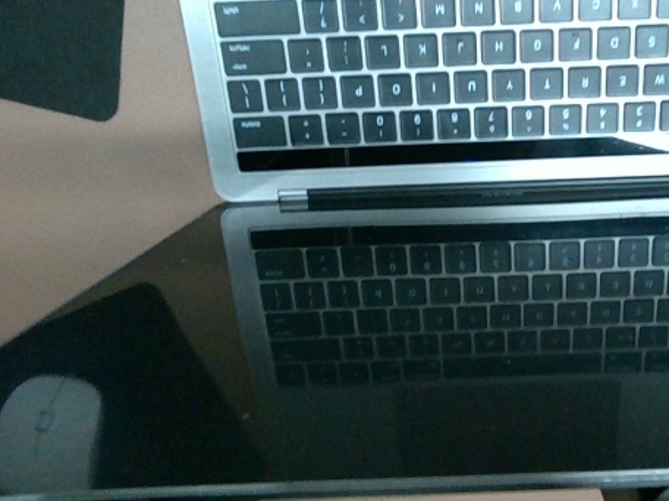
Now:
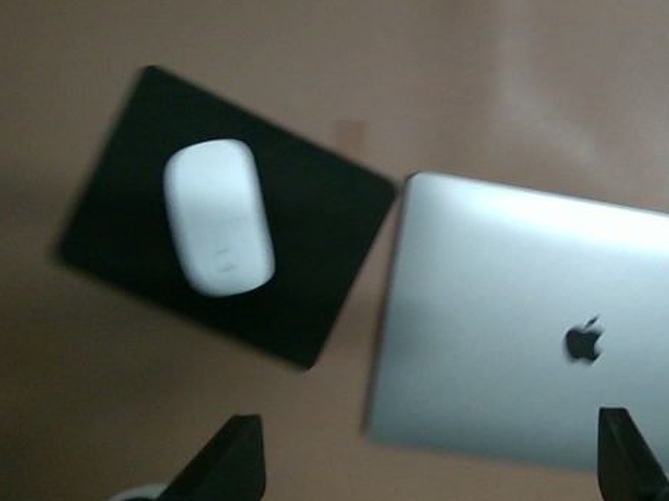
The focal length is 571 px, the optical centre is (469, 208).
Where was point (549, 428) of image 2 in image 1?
[480, 134]
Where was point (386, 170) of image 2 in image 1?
out of view
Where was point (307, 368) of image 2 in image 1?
[108, 116]
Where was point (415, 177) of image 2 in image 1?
out of view
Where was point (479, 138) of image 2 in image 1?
out of view
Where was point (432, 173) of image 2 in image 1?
out of view
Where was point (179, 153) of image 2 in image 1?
out of view
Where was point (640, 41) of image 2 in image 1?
out of view
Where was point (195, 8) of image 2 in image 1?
out of view
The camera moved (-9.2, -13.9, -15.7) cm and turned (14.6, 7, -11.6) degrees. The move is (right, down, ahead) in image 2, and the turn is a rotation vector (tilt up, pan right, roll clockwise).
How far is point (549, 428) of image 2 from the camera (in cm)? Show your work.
Same point in image 1: (480, 134)
Lens distortion: small
Corrected for the turn = (480, 134) rotated by (-14.6, -7, 11.6) degrees = (410, 276)
Shift in y = 276 - 428 = -152 px
Pixels from centre = 276 - 208 = 68 px
Depth = (focal length * move down - pixels from centre * move ahead) / shift = (571 * (-13.9) - 68 * (-15.7)) / (-152) = (-7936.9 - (-1067.6)) / (-152) = -6869.3 / (-152) = 45.2 cm
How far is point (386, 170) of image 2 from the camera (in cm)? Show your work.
Same point in image 1: out of view, so can't triangulate
Depth by eye ~ 42.9 cm
